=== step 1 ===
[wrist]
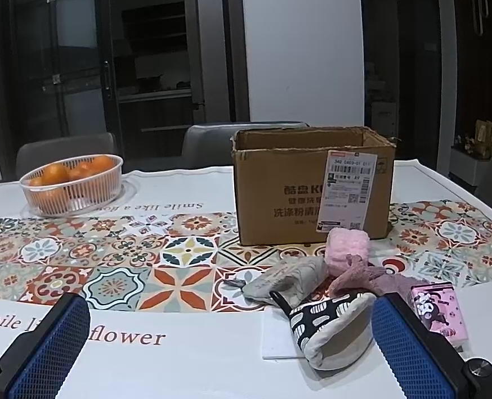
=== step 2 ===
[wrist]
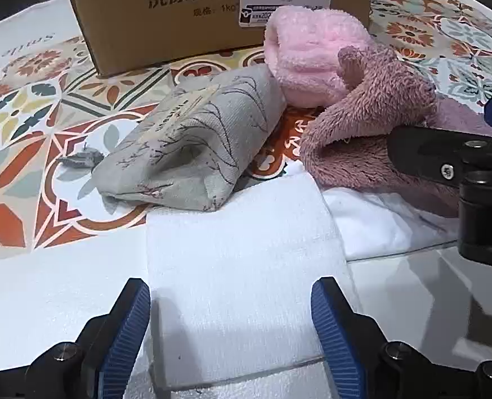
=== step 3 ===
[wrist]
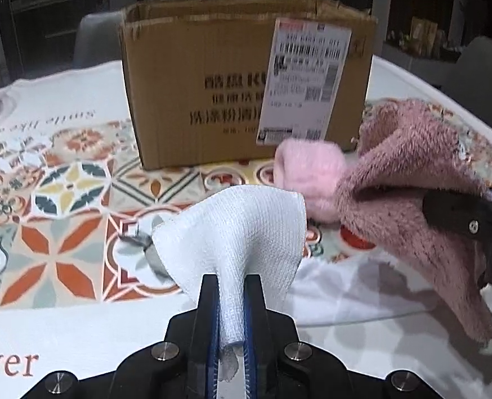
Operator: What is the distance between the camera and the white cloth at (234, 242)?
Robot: 136 mm
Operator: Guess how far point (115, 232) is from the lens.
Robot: 270 mm
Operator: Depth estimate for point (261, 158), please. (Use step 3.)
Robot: 355 mm
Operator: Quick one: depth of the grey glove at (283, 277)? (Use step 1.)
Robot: 384 mm
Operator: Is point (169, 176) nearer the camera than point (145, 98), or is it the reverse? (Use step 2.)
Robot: point (169, 176)
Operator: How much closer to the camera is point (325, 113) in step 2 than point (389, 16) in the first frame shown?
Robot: 3111 mm
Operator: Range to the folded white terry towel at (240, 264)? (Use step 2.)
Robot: 138 mm
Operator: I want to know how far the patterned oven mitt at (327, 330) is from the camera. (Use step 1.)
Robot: 273 mm
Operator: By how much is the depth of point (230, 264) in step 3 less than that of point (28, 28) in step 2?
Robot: 258 mm
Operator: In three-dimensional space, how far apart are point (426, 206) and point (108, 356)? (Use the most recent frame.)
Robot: 198 mm
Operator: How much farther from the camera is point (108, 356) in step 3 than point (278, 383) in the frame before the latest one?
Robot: 79 mm
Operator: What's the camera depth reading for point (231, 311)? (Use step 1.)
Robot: 382 mm
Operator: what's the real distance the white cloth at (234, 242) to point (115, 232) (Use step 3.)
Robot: 169 mm
